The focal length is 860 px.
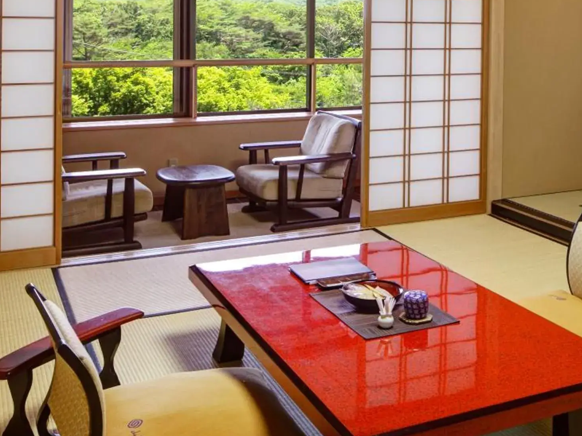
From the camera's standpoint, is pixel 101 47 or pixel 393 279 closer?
pixel 393 279

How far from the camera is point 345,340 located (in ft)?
8.99

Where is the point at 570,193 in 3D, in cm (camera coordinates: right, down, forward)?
(205, -17, 612)

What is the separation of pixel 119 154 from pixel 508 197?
2724 millimetres

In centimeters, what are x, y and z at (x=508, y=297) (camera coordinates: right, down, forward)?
(110, 41, 429)

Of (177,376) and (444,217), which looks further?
(444,217)

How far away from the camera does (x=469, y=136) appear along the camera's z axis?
601 cm

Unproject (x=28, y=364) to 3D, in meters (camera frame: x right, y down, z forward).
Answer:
(-0.79, 0.44, 2.77)

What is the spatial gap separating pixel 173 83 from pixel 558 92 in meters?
3.60

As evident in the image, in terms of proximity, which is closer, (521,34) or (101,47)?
(521,34)

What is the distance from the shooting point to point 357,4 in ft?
29.2

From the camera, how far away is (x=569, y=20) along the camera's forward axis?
5.98 metres

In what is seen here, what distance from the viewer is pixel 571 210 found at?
5.56 metres

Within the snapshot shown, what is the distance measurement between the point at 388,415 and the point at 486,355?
0.51 metres

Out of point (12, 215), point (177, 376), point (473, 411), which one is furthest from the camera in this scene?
point (12, 215)

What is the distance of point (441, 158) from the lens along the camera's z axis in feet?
19.5

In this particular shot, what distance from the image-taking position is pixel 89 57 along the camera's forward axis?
8.09 meters

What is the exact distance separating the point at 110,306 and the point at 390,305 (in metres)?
1.85

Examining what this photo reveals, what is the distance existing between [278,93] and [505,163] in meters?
3.11

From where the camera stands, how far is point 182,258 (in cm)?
504

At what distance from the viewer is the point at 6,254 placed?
4.93 metres

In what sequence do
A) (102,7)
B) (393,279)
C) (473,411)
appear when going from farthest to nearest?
(102,7)
(393,279)
(473,411)

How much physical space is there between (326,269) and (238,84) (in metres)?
5.15
